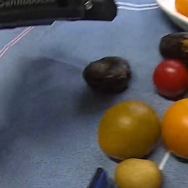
- Which of the point at (6, 124) and the small yellow fruit seen at (138, 179) is at the greater distance from the camera?
= point at (6, 124)
- The yellow-green fruit seen at (129, 129) — depth (mm)? Number only.
= 121
- whats closer to the camera the point at (114, 140) or the point at (17, 85)
= point at (114, 140)
- Which would the camera see as farther away: the point at (26, 85) or the point at (167, 175)?
= point at (26, 85)
- What's farther from the viewpoint: the point at (179, 5) or the point at (150, 181)?
= point at (179, 5)
- What's the spatial distance between the small yellow fruit seen at (138, 179) and the point at (167, 175) (mm)? Number only.
= 27
